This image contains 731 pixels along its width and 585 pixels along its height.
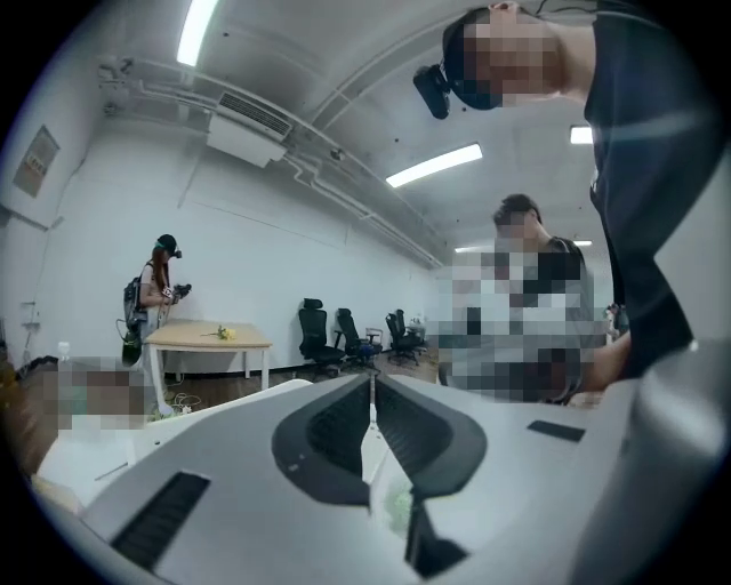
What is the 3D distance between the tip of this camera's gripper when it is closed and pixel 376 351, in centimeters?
290.4

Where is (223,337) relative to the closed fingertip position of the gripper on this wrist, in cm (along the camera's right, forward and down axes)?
(-122.1, 105.4, 33.7)

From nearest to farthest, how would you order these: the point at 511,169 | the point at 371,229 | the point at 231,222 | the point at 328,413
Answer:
the point at 328,413, the point at 231,222, the point at 511,169, the point at 371,229

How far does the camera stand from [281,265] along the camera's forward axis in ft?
7.637

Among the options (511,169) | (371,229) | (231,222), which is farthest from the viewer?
(371,229)

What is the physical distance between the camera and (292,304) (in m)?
2.465

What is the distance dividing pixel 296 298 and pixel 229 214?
4.955ft

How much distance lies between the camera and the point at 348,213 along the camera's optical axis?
324.2cm

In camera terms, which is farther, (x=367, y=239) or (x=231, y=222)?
(x=367, y=239)

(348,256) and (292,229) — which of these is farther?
(348,256)

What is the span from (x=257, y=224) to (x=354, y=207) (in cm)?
153.5

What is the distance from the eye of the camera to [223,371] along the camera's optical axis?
5.582 ft

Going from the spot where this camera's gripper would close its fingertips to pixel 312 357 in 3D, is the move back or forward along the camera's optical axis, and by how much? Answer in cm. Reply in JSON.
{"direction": "forward", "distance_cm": 203.1}

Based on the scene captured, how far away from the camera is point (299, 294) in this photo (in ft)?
8.363

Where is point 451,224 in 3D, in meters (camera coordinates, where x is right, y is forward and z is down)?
(2.374, 4.480, -1.905)

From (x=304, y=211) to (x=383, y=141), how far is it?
1.664 metres

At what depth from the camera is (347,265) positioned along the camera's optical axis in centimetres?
324.5

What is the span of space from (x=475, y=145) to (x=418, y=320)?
459.8cm

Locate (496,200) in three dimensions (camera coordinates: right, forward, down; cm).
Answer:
(282.1, 304.5, -200.6)

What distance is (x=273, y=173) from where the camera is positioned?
212.8 centimetres

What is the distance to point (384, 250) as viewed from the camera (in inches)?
159.21

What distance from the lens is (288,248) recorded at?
2395mm

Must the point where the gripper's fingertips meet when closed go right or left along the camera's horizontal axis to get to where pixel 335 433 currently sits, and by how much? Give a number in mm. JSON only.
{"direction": "left", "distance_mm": 23}

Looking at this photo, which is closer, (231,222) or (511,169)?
(231,222)

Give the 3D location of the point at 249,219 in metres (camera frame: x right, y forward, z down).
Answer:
(-1.605, 1.960, -0.960)

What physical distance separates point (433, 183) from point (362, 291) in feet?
8.661

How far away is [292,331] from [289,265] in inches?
39.45
